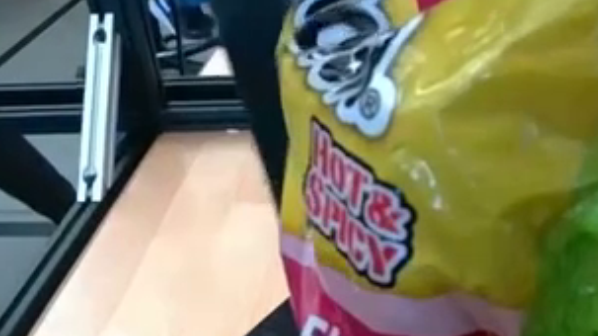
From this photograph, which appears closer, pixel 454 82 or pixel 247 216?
pixel 454 82

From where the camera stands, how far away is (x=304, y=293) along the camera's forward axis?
0.261ft

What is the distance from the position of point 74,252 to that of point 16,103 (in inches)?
9.24

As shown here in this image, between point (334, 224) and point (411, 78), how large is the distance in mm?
19

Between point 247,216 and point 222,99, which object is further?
point 222,99

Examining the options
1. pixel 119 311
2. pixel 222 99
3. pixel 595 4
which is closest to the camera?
pixel 595 4

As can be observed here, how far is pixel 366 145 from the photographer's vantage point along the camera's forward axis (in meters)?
0.065

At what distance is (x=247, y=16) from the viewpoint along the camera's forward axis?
10.7 centimetres

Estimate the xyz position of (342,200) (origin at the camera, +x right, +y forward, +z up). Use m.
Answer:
(0.005, 0.070, -0.004)

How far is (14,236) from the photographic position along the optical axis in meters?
1.838

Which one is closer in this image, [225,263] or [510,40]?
[510,40]

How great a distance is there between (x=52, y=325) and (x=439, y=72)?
377mm

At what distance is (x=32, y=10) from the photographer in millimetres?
3423

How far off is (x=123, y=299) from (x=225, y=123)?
212 millimetres

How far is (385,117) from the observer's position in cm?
6.4

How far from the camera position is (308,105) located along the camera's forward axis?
0.241 feet

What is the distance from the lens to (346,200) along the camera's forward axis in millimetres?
69

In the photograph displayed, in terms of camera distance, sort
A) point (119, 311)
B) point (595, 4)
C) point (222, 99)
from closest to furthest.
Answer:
point (595, 4), point (119, 311), point (222, 99)

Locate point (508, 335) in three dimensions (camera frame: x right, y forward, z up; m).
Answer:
(0.023, 0.067, -0.018)

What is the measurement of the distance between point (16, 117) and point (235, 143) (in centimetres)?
20.9

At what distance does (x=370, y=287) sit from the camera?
70mm

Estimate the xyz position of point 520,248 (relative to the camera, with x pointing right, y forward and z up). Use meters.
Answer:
(0.022, 0.062, -0.008)
